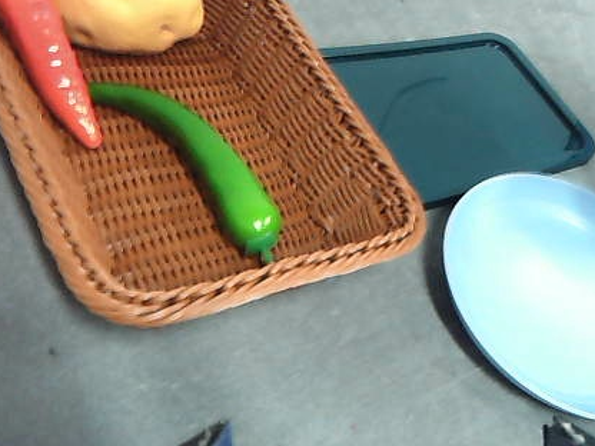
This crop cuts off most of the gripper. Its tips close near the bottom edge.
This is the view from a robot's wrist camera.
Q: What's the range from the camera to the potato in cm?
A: 38.6
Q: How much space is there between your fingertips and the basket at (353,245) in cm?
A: 22.1
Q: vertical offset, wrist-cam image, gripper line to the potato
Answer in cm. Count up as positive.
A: 10.6
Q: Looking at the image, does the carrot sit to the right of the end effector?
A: no
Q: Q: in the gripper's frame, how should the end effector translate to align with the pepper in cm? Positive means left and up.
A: (10.8, 2.2)
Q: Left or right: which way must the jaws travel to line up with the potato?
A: left
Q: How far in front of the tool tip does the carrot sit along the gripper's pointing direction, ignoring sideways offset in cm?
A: 26.7
